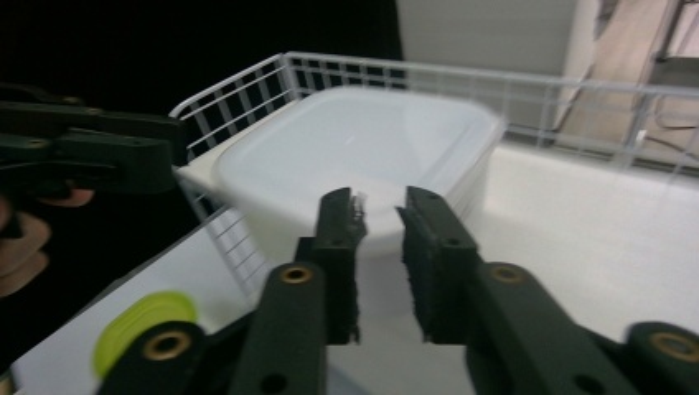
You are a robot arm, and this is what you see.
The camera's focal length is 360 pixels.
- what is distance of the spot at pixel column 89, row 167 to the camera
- Roughly 5.7 inches from the viewpoint.
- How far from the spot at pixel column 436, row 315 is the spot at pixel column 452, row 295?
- About 0.2 inches.
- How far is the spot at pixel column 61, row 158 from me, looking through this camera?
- It's about 5.7 inches away.
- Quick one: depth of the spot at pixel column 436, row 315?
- The camera is 3.0 inches from the spot at pixel column 436, row 315.
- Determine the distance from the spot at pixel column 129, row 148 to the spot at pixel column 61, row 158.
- Looks like 1.1 inches.
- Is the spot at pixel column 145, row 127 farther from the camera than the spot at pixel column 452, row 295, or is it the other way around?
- The spot at pixel column 145, row 127 is further.
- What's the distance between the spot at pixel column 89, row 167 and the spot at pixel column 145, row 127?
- Around 1.8 inches.
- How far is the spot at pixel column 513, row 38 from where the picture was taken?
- It's about 37.6 inches away.
